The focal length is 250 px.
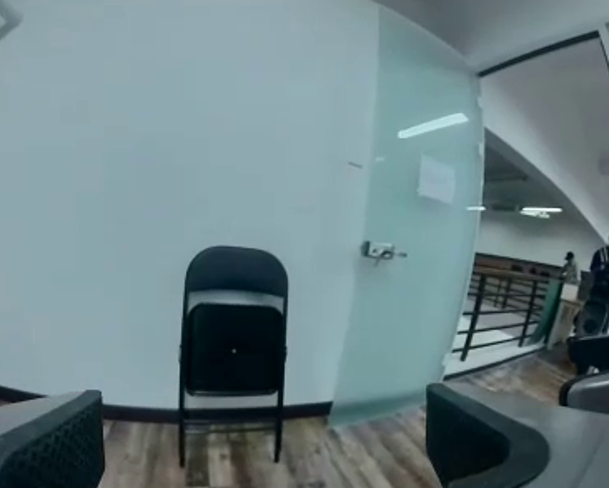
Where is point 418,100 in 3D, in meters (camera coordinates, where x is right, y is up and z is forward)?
(0.645, 0.800, 1.298)

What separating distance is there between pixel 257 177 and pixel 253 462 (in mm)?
1289

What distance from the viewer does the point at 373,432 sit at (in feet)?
3.946

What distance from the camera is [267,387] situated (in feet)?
3.259

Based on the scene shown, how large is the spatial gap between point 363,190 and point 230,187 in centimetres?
64.9

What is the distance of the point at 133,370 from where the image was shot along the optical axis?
924mm

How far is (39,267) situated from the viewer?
2.445ft

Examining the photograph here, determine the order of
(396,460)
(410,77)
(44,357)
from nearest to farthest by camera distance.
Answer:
(44,357) < (396,460) < (410,77)

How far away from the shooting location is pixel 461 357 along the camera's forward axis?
206.0cm

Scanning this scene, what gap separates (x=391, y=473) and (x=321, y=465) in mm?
343

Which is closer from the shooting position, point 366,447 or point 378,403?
point 366,447

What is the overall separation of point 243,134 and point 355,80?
662 millimetres

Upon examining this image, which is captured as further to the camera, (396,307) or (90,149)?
(396,307)

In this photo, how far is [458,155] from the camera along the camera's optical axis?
141.3 cm

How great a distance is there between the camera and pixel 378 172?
4.057 feet

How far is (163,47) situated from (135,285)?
1.076m

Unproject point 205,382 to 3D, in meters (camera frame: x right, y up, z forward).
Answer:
(-0.407, -0.582, 0.911)

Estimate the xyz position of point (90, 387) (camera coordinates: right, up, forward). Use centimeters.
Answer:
(-102.2, -68.3, 84.1)

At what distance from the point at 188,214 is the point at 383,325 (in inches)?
43.71

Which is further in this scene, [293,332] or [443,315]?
[443,315]

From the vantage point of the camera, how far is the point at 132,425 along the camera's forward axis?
0.883 metres

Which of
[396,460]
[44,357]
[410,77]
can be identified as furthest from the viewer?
[410,77]

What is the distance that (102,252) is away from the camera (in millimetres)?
858
